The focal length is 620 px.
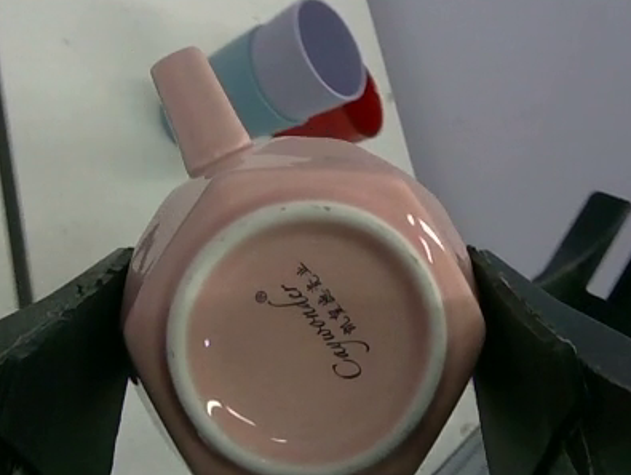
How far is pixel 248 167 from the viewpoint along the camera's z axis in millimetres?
117

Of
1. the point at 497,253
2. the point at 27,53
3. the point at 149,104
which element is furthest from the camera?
the point at 497,253

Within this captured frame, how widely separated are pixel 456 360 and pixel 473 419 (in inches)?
29.97

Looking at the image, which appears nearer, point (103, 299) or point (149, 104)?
point (103, 299)

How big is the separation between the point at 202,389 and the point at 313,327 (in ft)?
0.074

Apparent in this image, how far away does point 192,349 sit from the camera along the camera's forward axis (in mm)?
112

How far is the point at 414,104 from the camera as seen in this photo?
3.015 feet

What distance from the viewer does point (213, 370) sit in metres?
0.114

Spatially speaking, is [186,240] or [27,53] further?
[27,53]

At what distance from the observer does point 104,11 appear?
18.35 inches

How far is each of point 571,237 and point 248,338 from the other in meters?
0.246

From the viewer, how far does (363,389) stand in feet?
0.382

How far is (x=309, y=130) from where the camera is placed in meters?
0.591

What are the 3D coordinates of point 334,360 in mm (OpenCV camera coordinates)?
(4, 22, 116)

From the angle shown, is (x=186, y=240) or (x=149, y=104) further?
(x=149, y=104)

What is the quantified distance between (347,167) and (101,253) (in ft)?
1.100

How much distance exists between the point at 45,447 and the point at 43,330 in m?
0.018

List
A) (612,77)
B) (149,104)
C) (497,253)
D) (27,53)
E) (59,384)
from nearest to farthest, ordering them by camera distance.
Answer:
1. (59,384)
2. (27,53)
3. (149,104)
4. (612,77)
5. (497,253)

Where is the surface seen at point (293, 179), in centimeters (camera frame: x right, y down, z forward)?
(-0.4, -1.0, 11.2)

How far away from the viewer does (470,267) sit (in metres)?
0.124

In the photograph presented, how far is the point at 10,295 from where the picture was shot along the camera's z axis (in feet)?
1.181

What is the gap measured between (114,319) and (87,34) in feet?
1.258

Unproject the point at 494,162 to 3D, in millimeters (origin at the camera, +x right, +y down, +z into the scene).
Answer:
(251, -106, 862)
